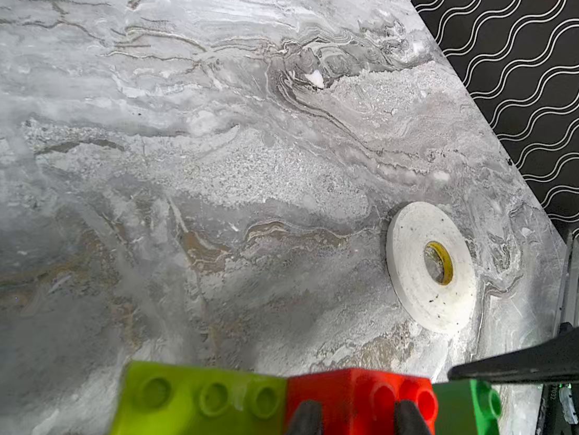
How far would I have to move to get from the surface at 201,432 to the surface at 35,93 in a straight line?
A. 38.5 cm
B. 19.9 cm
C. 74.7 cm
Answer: B
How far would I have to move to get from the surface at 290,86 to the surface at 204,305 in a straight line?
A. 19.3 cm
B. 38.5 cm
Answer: A
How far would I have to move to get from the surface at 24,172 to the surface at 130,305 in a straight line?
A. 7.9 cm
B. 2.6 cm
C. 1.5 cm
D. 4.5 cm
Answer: A
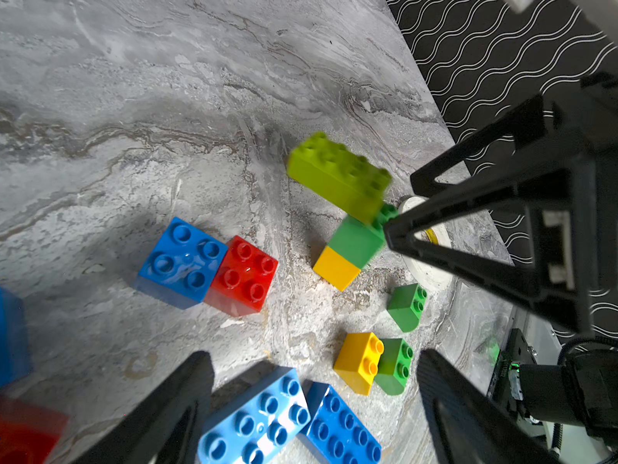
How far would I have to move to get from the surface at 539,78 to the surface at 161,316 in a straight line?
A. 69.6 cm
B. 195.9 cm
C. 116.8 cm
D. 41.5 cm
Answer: A
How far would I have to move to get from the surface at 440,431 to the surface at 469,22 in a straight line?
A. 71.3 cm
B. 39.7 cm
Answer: A
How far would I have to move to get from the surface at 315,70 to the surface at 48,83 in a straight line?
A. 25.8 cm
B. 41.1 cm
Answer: A
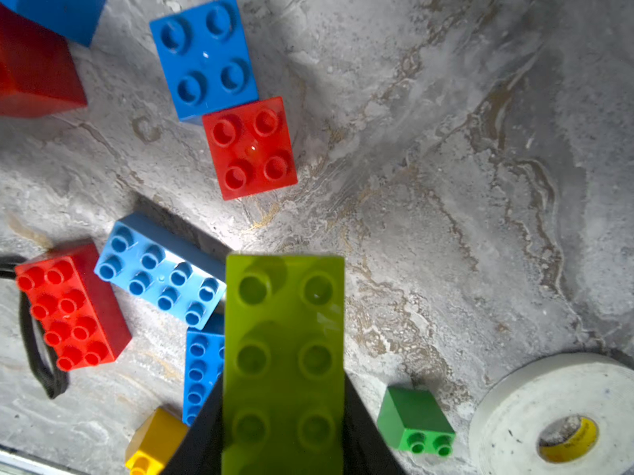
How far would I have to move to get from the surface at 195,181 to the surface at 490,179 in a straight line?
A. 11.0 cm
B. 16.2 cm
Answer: B
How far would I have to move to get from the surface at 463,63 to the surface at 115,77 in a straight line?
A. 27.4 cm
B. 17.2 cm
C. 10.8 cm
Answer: B
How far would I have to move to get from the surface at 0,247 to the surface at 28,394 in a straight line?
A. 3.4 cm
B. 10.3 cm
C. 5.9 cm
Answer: B
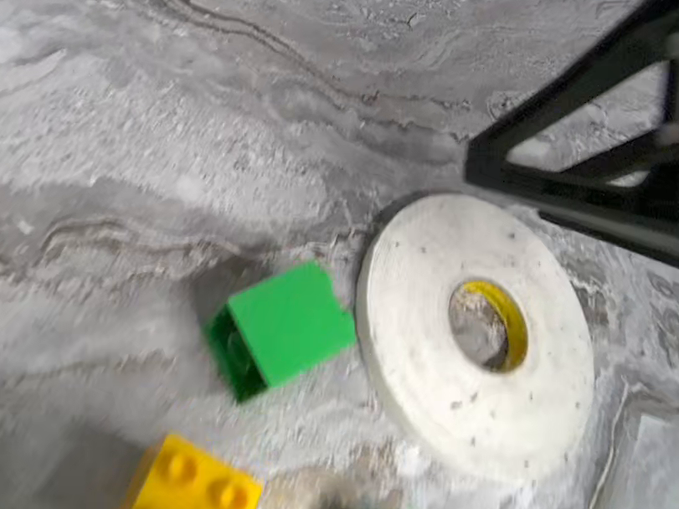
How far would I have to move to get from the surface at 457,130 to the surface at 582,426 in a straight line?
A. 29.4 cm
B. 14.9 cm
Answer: B
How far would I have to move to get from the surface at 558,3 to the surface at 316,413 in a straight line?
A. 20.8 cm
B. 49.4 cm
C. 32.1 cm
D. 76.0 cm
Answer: C
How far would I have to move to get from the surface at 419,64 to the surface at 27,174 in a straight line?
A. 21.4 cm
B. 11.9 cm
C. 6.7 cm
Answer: A
